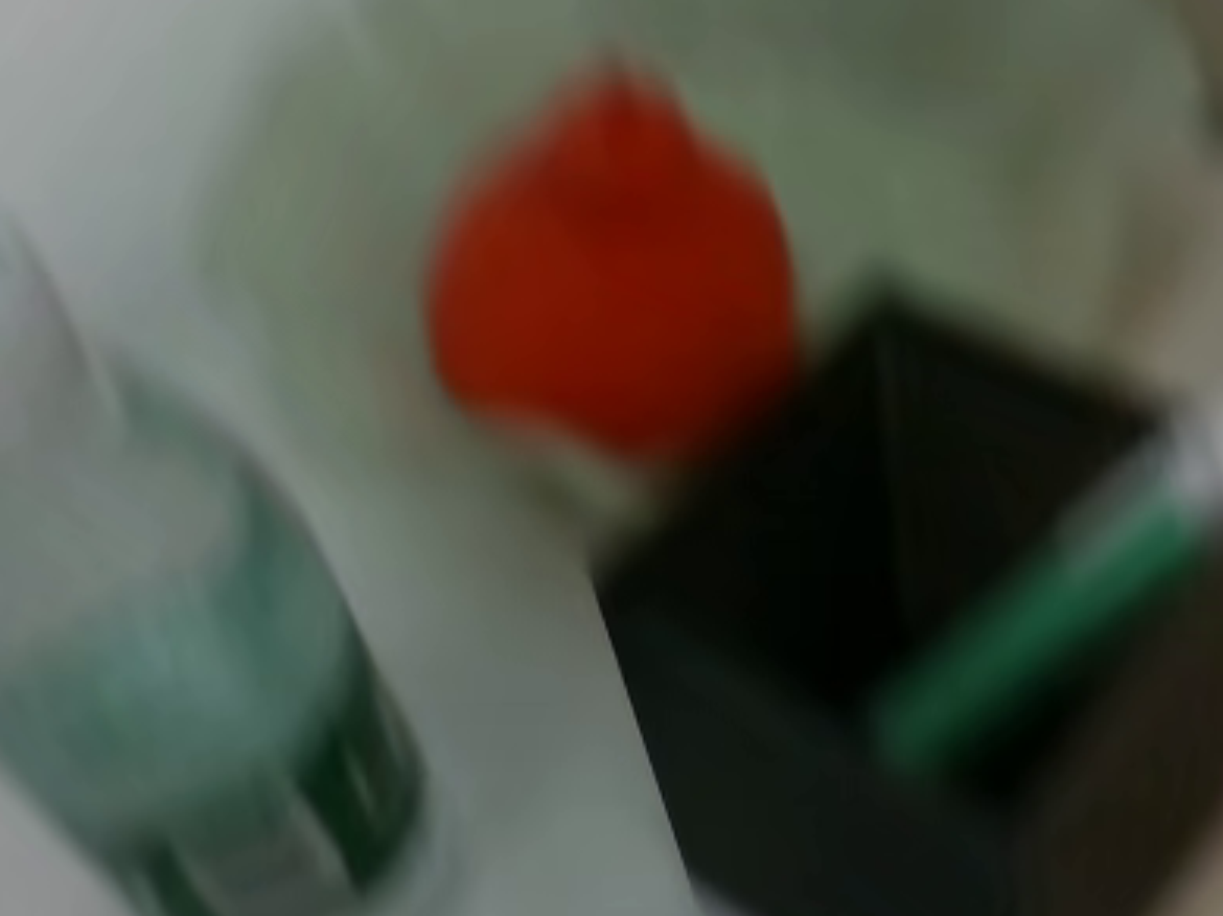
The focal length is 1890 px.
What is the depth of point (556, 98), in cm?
47.2
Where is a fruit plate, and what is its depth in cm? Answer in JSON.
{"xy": [1039, 51], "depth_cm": 42.0}
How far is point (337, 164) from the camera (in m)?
0.439
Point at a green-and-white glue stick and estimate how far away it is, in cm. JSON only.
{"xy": [1074, 597], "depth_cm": 27.1}
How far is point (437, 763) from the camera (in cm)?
37.0
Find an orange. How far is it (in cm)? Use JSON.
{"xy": [613, 283], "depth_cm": 37.4}
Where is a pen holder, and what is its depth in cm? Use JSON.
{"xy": [973, 738], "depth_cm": 28.8}
